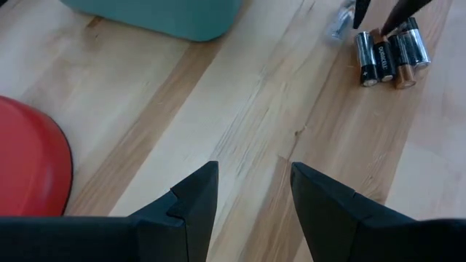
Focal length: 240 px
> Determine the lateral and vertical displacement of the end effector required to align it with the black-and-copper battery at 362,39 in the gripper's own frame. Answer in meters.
0.100 m right; 0.063 m up
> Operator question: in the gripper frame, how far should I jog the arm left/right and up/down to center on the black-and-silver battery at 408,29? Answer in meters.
0.140 m right; 0.071 m up
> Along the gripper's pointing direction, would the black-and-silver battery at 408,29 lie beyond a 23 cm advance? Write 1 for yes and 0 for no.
0
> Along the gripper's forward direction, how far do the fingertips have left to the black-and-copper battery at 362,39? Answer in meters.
approx. 0.122 m
